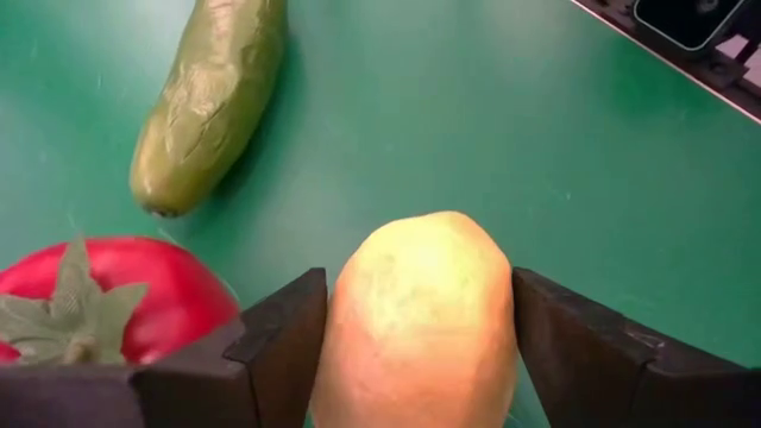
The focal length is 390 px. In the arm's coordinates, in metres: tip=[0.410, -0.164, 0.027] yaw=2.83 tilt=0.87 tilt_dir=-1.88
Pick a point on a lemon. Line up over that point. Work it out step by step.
Lemon: pixel (419, 315)
Spot straight below the gripper: (419, 284)
Error right in the picture ≈ -0.002 m
Error up in the picture ≈ -0.014 m
Picture right, in the arm's axes = (cos(yaw), sin(yaw)) = (cos(2.83), sin(2.83)) = (-0.952, 0.307)
Picture up, in the arm's axes = (-sin(yaw), cos(yaw)) = (-0.307, -0.952)
Move = error right × picture right + error up × picture up = -0.002 × (-0.952, 0.307) + (-0.014) × (-0.307, -0.952) = (0.006, 0.013) m
New position = tip + move = (0.410, -0.164) + (0.006, 0.013) = (0.416, -0.151) m
Length of the move = √(0.006² + 0.013²) = 0.014 m
Lined up to begin with (within 0.02 m)? 0.014 < 0.02, so yes
